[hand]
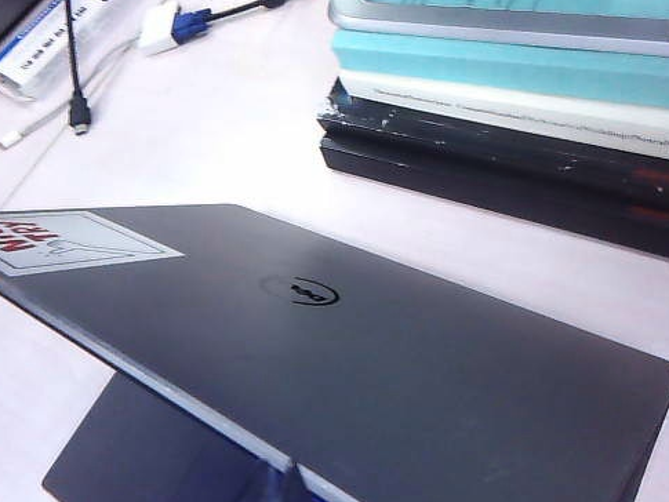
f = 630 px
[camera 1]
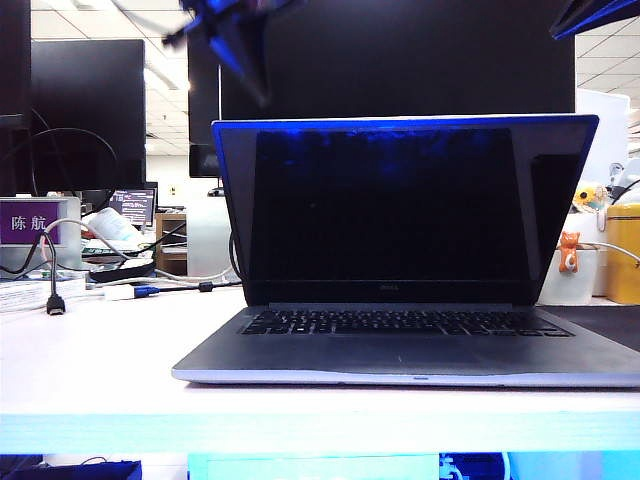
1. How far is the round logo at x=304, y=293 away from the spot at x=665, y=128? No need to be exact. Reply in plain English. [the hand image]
It comes to 21 centimeters.
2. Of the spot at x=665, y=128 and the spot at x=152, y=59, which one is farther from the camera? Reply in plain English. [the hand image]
The spot at x=152, y=59 is the farther one.
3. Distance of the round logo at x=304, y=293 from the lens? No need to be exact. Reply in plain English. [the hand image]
I'd say 30 centimeters.
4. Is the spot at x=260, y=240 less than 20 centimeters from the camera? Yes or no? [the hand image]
No.
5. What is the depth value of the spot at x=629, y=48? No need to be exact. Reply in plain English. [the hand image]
32 centimeters, roughly.
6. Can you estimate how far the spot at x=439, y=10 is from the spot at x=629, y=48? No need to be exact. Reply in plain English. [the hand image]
About 12 centimeters apart.
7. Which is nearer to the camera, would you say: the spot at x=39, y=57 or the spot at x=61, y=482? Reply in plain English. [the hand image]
The spot at x=61, y=482, by the look of it.
